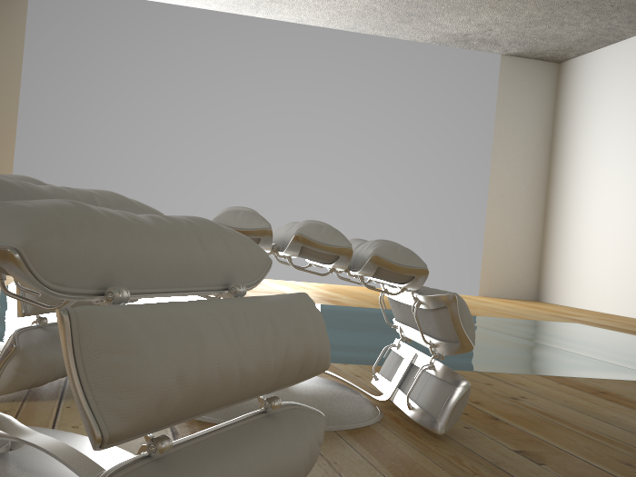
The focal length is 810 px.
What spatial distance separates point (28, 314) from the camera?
1.57 m

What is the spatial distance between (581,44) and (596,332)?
3.66 m

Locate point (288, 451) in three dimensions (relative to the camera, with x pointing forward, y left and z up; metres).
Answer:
(1.03, 0.04, -0.27)

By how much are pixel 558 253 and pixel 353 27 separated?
9.78 feet

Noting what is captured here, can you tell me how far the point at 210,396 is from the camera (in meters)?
0.82

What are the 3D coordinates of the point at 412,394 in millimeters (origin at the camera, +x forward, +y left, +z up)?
(1782, -207, -345)

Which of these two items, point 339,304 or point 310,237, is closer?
point 310,237

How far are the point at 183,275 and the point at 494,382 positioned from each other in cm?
172

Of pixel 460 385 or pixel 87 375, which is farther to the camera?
pixel 460 385

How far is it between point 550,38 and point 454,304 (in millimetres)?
6444

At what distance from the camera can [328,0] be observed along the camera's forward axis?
688 cm

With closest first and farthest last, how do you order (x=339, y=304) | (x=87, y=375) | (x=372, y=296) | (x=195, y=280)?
(x=87, y=375), (x=195, y=280), (x=339, y=304), (x=372, y=296)

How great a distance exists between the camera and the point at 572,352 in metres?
3.57

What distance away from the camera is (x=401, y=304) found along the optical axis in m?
1.96

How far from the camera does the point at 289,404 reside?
1144 millimetres

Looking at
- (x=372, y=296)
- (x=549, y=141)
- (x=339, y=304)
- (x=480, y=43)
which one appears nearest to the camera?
(x=339, y=304)

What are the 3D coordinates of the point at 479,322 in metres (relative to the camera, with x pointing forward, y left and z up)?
(4.75, -0.94, -0.50)

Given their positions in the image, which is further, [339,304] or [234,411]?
[339,304]

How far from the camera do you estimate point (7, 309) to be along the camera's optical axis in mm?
3190

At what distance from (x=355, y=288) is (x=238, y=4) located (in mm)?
2778

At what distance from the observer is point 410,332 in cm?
194

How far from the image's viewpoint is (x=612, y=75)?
293 inches

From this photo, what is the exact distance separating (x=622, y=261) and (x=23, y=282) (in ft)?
22.8
